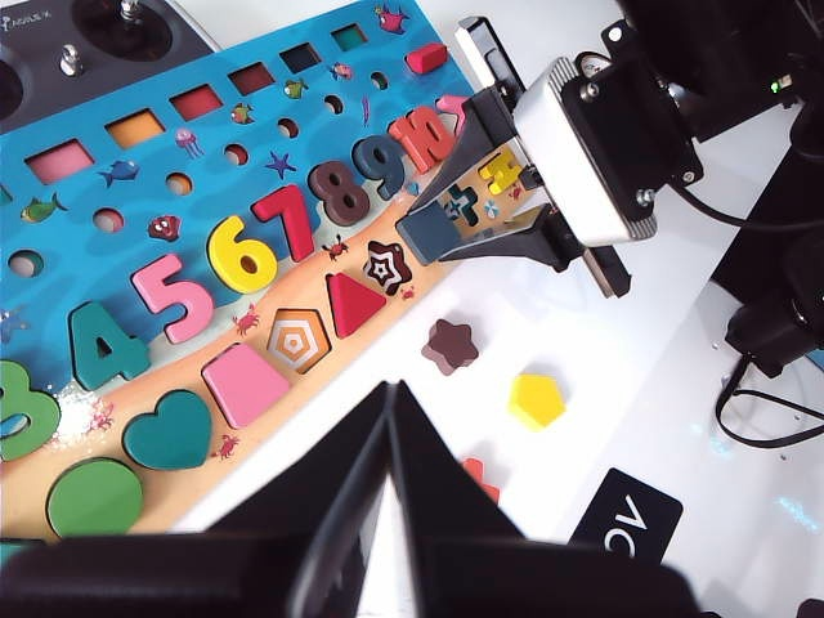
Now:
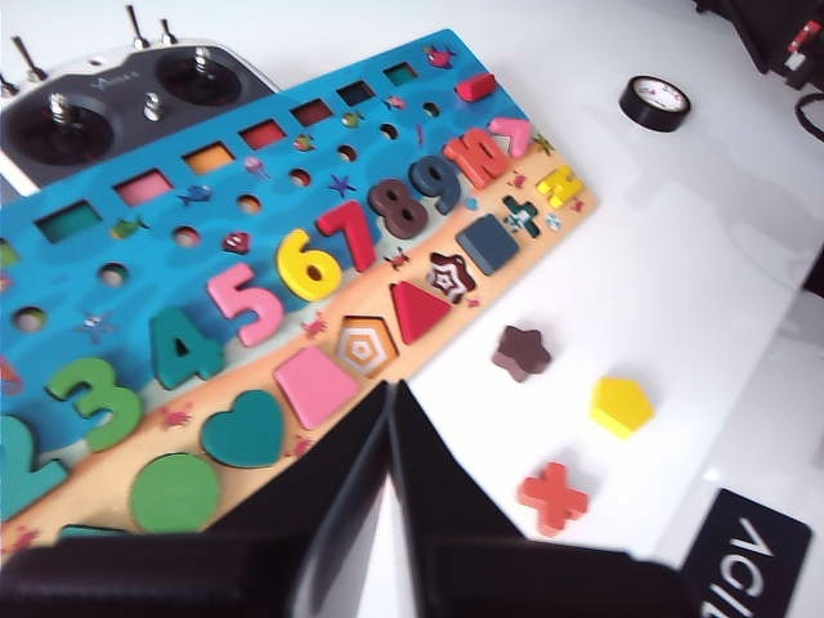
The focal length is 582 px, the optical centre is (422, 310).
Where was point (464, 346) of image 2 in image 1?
[395, 339]
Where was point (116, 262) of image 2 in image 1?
[29, 248]
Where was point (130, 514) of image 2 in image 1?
[46, 523]
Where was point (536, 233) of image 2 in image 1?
[474, 221]
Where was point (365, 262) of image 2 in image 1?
[302, 251]
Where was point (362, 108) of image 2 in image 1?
[306, 76]
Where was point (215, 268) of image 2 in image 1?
[141, 257]
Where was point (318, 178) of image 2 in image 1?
[256, 155]
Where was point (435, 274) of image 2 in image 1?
[373, 263]
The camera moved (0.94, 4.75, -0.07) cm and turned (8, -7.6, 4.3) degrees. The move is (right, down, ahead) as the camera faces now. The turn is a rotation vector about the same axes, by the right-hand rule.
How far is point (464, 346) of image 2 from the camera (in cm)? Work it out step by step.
Match in image 1: (395, 339)
Lens distortion: small
Corrected for the turn = (395, 339) rotated by (-8, 7.6, -4.3) degrees = (478, 421)
Disparity in y = 421 - 346 = 75 px
Pixels from centre = 421 - 310 = 111 px
Depth = (focal length * move down - pixels from centre * move ahead) / disparity = (582 * 4.75 - 111 * (-0.07)) / 75 = (2764.5 - (-7.77)) / 75 = 2772.27 / 75 = 37.0 cm
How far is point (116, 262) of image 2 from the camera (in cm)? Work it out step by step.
Match in image 1: (29, 248)
Lens distortion: small
Corrected for the turn = (29, 248) rotated by (-8, 7.6, -4.3) degrees = (133, 356)
Disparity in y = 356 - 262 = 94 px
Pixels from centre = 356 - 310 = 46 px
Depth = (focal length * move down - pixels from centre * move ahead) / disparity = (582 * 4.75 - 46 * (-0.07)) / 94 = (2764.5 - (-3.22)) / 94 = 2767.72 / 94 = 29.4 cm
